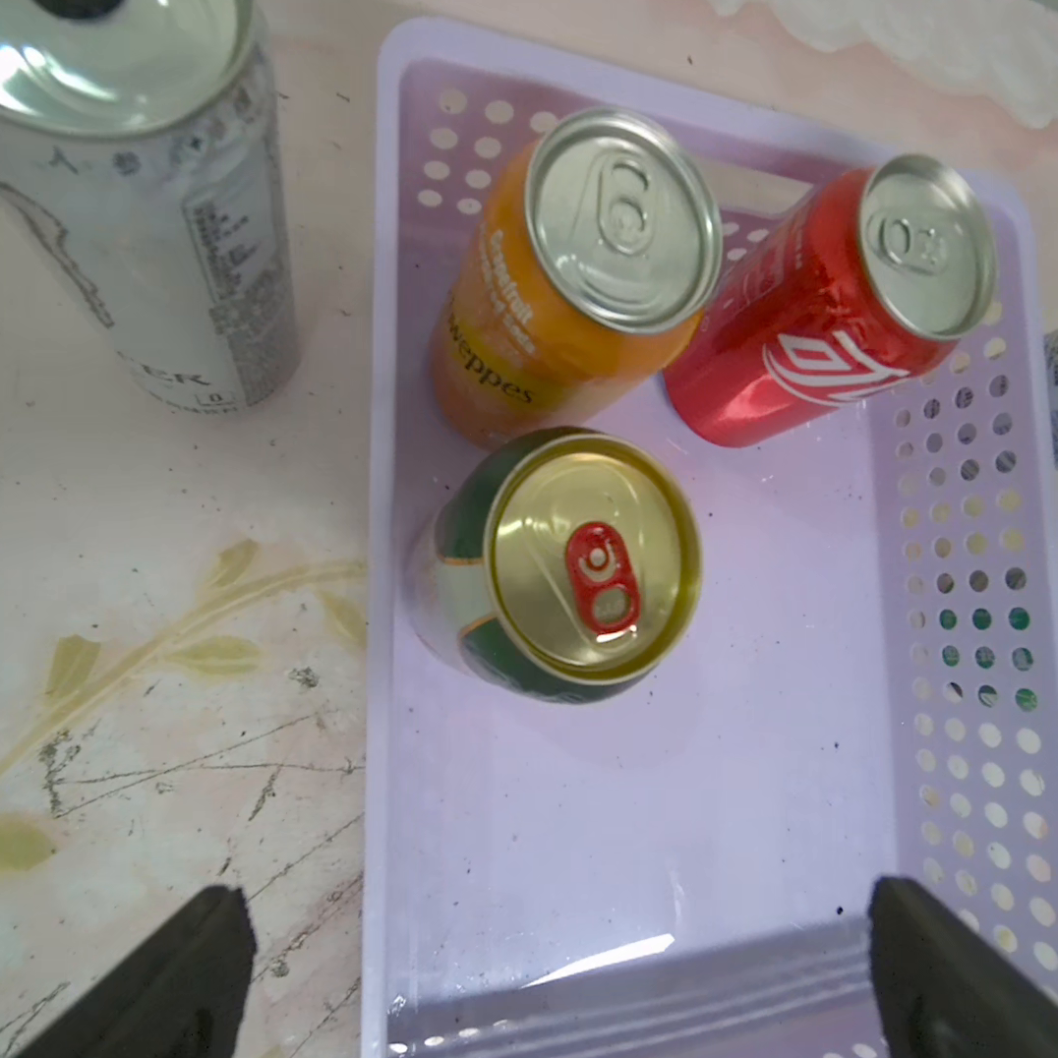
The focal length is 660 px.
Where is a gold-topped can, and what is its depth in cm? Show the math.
Position in the image: (554, 571)
Opposite edges: (459, 489), (667, 652)
Size in pixels = sqrt((667 - 459)^2 + (652 - 489)^2) = 264 px
Physical size: about 6.2 cm
Depth = focal length * physical size / size in pixels = 660 * 6.2 / 264 = 15.5 cm
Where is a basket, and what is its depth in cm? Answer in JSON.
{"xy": [849, 739], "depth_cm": 30.9}
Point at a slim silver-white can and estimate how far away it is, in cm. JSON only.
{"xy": [94, 84], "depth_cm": 10.4}
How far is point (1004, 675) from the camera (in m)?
0.266
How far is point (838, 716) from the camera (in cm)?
30.9
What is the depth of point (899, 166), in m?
0.200
